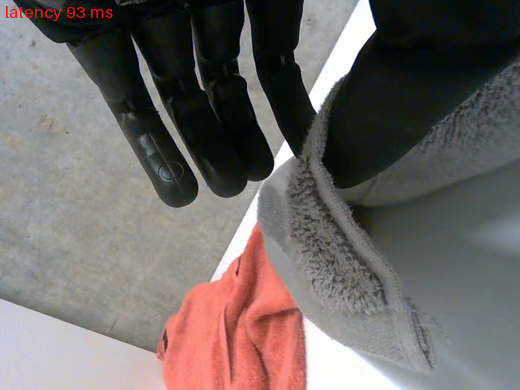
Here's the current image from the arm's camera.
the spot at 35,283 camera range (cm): 59.5
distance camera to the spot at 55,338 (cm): 55.3
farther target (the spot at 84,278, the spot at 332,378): spot at 84,278
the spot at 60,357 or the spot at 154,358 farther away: spot at 154,358
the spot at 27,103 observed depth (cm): 56.6
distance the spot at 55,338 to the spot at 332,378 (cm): 53.4
